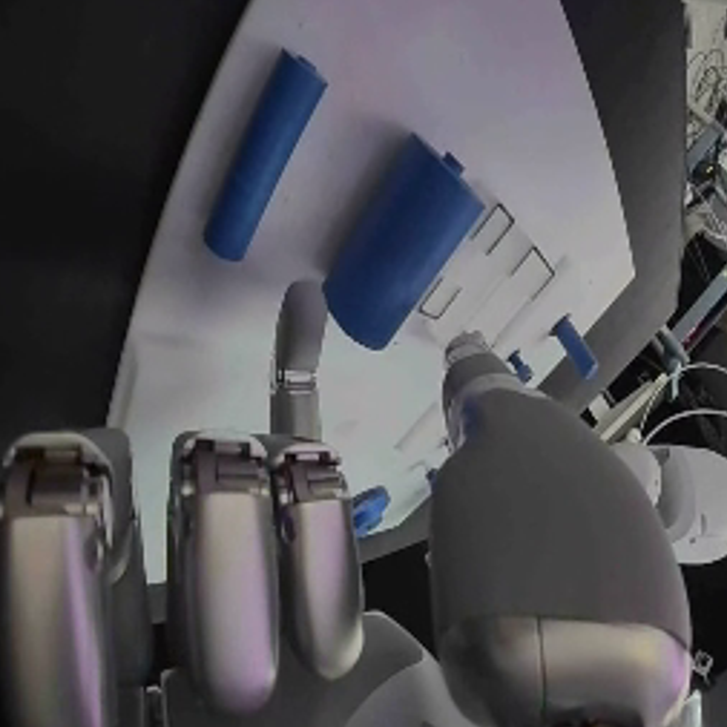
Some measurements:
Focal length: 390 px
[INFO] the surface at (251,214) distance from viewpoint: 10.2 cm
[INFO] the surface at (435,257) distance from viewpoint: 12.8 cm
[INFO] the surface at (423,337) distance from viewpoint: 22.4 cm
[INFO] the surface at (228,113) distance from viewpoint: 9.4 cm
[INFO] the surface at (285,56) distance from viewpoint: 8.4 cm
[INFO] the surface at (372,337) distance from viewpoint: 14.1 cm
